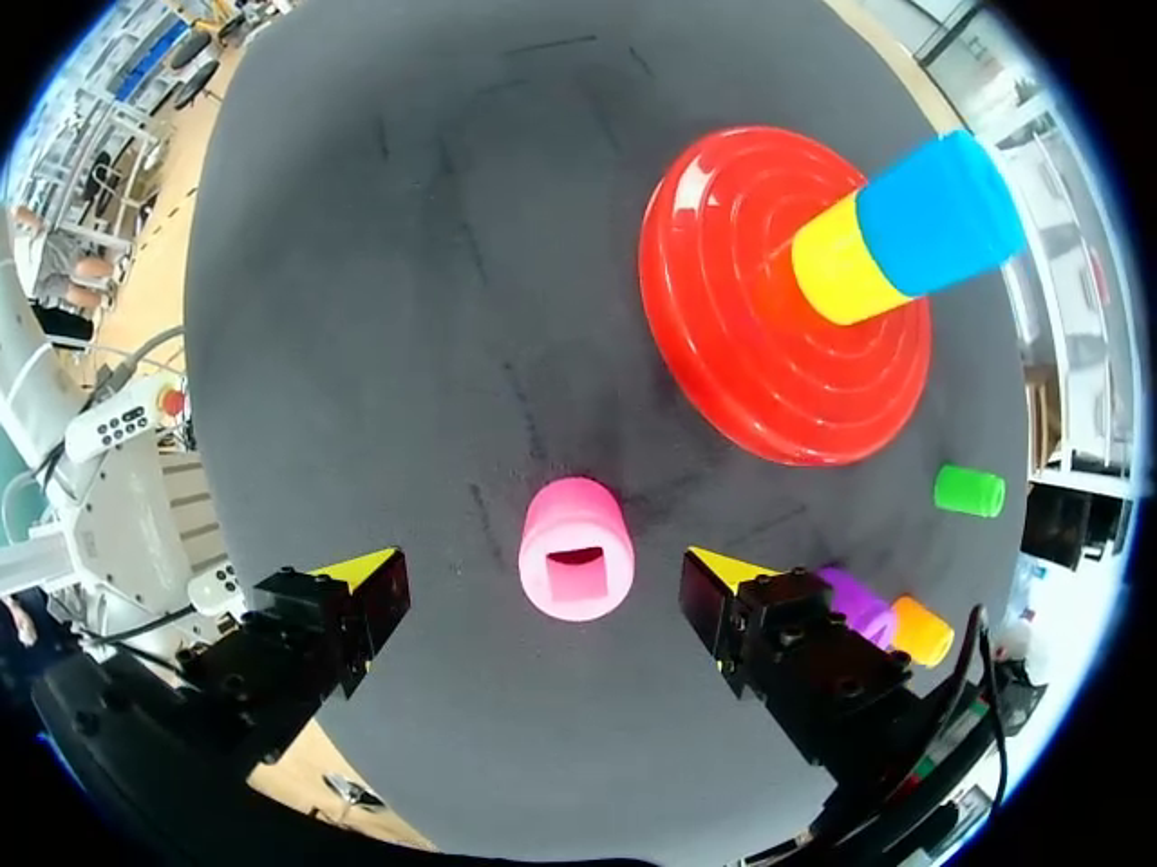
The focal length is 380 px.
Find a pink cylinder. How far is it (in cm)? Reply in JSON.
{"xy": [575, 555], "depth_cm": 11.1}
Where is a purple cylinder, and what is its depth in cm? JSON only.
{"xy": [854, 595], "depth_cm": 12.8}
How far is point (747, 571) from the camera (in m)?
0.086
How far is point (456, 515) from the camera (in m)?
0.159
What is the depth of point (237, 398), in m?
0.160
